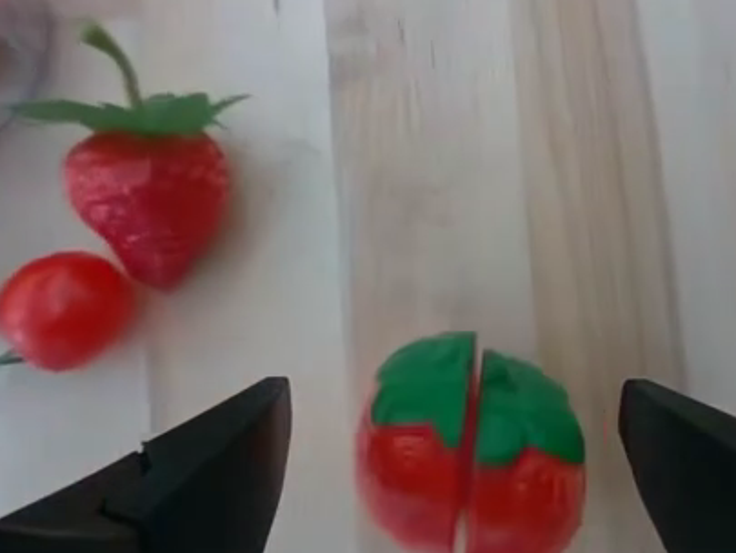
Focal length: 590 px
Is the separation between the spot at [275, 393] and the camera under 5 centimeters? Nope
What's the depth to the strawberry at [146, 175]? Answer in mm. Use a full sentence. The distance between the lens and the strawberry at [146, 175] is 117 millimeters.
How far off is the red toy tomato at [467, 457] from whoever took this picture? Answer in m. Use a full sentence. Measured from the camera, the red toy tomato at [467, 457] is 0.097 meters away.
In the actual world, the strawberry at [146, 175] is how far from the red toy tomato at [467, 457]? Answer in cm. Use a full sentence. Between the strawberry at [146, 175] and the red toy tomato at [467, 457], the distance is 8.0 centimeters.
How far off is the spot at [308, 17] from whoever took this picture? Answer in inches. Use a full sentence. The estimated depth of the spot at [308, 17] from the camera is 5.7 inches.
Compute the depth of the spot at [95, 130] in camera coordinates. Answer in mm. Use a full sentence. Along the camera's viewing axis, the spot at [95, 130] is 122 millimeters out.
